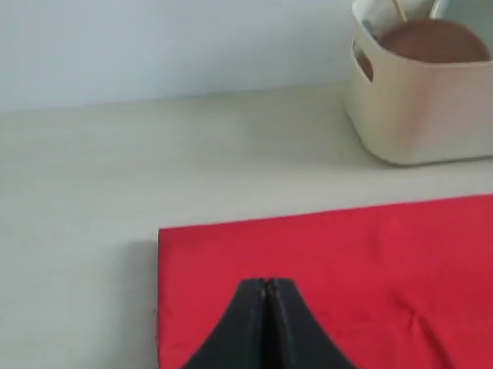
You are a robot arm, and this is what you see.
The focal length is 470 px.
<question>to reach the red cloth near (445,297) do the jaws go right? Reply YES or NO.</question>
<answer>YES.</answer>
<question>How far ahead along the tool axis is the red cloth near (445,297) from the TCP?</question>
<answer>26 centimeters.</answer>
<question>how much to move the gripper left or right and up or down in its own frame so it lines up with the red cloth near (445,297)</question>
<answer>Right by 16 centimeters; down by 16 centimeters.</answer>
